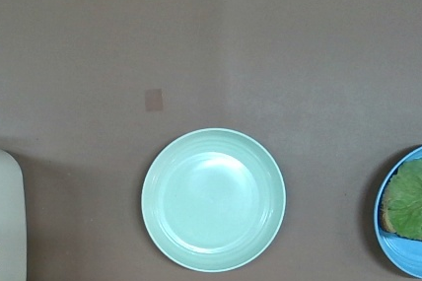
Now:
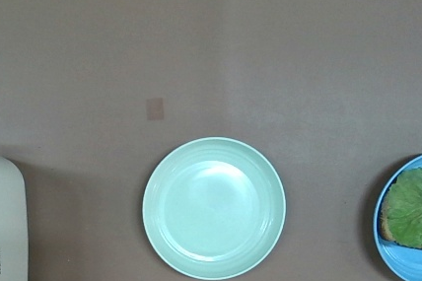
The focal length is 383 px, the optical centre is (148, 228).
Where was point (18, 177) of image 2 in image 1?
[15, 169]
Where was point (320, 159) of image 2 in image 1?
[321, 150]
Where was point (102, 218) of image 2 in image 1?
[100, 210]
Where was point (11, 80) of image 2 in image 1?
[8, 71]
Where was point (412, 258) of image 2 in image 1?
[413, 250]
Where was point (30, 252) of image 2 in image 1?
[28, 245]
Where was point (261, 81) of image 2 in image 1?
[261, 71]
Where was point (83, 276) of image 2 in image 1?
[82, 269]
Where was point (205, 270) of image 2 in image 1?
[205, 262]
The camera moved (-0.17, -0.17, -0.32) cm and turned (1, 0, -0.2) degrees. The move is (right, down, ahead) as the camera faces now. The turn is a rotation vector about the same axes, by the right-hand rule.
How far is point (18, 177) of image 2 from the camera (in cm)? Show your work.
Match in image 1: (15, 169)
Lens distortion: small
Corrected for the turn = (15, 169) rotated by (-1, 0, 0.2) degrees = (16, 175)
Disparity in x = 16 - 18 = -2 px, too small to triangulate
Estimated depth ≈ 51.5 cm
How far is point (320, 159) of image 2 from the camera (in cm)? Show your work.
Match in image 1: (321, 150)
Lens distortion: small
Corrected for the turn = (321, 150) rotated by (-1, 0, 0.2) degrees = (321, 158)
Disparity in x = 321 - 320 = 1 px, too small to triangulate
Estimated depth ≈ 54.8 cm
